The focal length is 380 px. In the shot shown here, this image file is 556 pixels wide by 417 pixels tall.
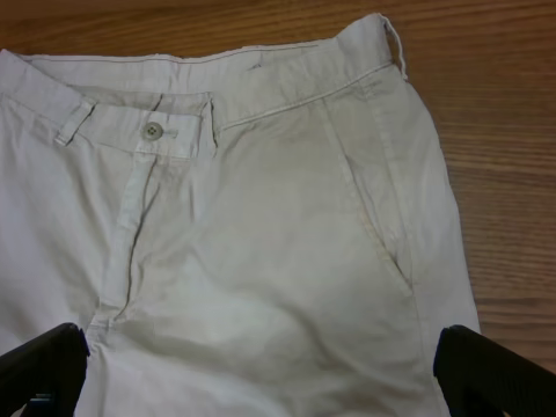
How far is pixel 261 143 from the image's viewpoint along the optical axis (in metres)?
0.33

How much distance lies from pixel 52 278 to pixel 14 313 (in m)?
0.05

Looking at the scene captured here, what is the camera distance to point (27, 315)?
33.5 centimetres

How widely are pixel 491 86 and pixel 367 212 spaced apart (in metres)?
0.14

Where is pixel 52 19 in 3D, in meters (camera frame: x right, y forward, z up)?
(-0.256, 0.411, 0.216)

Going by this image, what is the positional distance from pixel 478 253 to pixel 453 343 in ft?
0.70

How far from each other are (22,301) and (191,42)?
0.973ft

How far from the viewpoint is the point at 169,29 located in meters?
0.38

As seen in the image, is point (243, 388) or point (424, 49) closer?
point (243, 388)

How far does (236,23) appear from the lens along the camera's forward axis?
360 millimetres

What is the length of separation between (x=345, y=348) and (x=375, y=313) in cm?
3.4

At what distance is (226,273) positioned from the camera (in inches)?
12.13

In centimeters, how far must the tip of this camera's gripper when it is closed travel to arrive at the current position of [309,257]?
20.6

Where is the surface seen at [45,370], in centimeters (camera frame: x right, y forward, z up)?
(-4.8, 7.5, -3.4)

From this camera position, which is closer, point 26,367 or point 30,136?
point 26,367

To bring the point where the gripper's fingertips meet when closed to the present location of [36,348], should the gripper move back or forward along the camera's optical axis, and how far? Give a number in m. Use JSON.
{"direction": "back", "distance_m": 0.021}

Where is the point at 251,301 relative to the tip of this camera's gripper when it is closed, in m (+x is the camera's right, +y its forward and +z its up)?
(-0.016, 0.204, -0.040)

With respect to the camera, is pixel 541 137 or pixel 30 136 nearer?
pixel 541 137

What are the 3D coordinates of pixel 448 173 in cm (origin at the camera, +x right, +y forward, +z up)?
(13.0, 29.2, 2.7)

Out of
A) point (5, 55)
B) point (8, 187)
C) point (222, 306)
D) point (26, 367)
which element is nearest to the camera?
point (26, 367)

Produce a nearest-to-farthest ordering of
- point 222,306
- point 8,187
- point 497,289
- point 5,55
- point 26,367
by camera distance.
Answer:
1. point 26,367
2. point 497,289
3. point 222,306
4. point 8,187
5. point 5,55

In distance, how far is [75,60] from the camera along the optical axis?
0.39m

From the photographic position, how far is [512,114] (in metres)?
0.29

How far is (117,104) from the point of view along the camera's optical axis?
367mm

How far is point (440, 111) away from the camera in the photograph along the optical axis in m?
0.30

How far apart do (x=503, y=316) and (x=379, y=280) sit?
0.08 meters

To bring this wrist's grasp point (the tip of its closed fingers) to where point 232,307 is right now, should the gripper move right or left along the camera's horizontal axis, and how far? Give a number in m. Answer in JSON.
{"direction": "left", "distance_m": 0.032}
